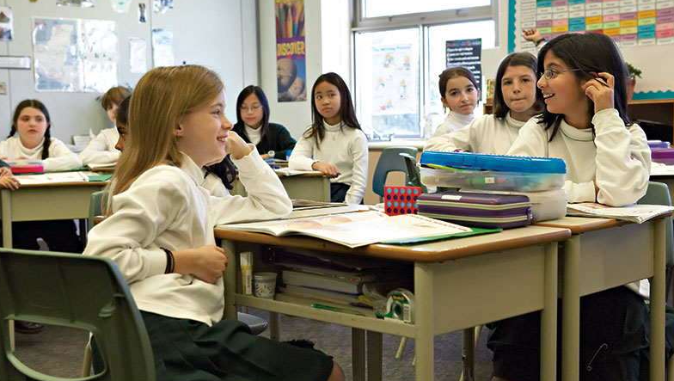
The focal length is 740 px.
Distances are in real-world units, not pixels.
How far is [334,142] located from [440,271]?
123 inches

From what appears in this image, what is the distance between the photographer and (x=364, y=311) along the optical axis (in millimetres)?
1365

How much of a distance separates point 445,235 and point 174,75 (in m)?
0.67

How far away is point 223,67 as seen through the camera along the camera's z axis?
640 centimetres

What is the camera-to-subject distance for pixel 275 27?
6.49 m

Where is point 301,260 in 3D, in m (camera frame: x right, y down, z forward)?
(-0.07, 0.15, 1.55)

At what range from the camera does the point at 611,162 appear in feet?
5.78

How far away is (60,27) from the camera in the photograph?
18.2ft

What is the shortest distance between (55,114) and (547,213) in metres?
4.75

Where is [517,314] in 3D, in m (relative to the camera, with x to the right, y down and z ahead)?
(0.33, 0.23, 1.35)

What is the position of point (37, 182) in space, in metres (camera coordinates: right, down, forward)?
(-1.28, -0.03, 3.16)

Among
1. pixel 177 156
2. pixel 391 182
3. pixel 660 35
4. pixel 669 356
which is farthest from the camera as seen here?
pixel 391 182

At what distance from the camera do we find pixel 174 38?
6.09m

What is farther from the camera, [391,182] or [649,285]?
[391,182]

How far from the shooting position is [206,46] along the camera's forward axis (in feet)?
20.7

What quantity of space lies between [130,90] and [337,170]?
2.45 m

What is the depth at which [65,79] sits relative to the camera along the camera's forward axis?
219 inches

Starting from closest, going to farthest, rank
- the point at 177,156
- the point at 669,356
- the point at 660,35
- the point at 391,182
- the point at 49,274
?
the point at 49,274
the point at 177,156
the point at 669,356
the point at 660,35
the point at 391,182

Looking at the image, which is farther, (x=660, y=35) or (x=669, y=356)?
(x=660, y=35)

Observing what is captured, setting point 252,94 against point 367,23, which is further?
point 367,23

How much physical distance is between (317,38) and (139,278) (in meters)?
5.03

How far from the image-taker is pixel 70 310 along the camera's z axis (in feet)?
3.86

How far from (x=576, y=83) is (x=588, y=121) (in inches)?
4.8
